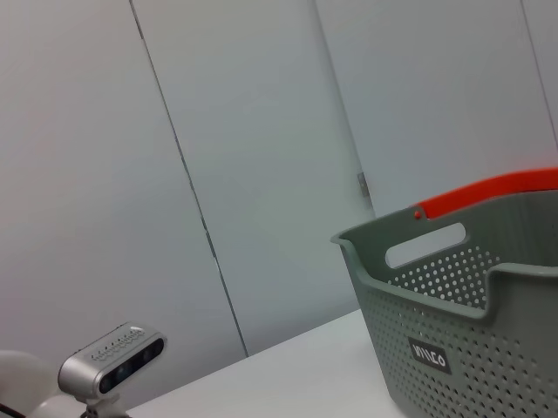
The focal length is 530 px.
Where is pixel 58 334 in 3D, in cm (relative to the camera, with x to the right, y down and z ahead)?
(-36.7, 20.2, 86.9)

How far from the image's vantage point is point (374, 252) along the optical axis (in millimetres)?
610

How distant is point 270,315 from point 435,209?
41.8cm

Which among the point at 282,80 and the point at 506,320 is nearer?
the point at 506,320

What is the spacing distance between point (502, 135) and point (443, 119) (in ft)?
0.33

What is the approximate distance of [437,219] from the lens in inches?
24.77

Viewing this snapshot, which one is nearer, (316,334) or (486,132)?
(486,132)

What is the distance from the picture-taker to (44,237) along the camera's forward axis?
858 mm

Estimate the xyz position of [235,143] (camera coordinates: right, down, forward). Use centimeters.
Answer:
(-8.4, -11.8, 91.8)

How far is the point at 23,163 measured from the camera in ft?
2.78

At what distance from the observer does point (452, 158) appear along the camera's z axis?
744mm

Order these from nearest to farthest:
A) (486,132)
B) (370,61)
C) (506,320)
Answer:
(506,320) < (486,132) < (370,61)

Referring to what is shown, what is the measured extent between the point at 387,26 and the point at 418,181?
0.775 ft

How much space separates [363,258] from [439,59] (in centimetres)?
30.0

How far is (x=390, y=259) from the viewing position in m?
0.95

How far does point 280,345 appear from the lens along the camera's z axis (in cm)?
88.6

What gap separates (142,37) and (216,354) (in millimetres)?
553

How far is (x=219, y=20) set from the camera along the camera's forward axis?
906mm

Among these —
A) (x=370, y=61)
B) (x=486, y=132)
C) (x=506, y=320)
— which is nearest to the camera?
(x=506, y=320)

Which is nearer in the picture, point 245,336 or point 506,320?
point 506,320

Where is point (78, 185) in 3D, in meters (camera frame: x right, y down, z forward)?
(-0.336, -0.041, 0.866)

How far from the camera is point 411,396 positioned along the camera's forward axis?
1.673ft

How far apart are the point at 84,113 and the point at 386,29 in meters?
0.49
